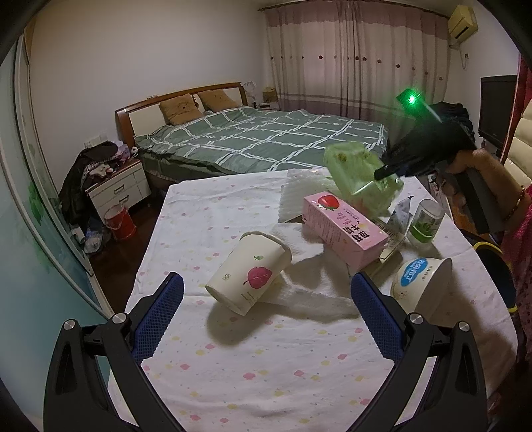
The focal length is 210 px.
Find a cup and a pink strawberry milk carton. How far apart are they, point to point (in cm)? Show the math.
Cup: at (259, 257), depth ≈ 21.0 cm
Pink strawberry milk carton: at (359, 242), depth ≈ 20.8 cm
Offset in the image plane ≈ 11.1 cm
Depth offset = 21.0 - 20.8 = 0.2 cm
Straight-line distance = √(offset in the image plane² + depth offset²) = √(11.1² + 0.2²) = 11.1 cm
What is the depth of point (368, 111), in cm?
235.0
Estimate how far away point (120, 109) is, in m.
1.453
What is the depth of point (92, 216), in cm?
133.5
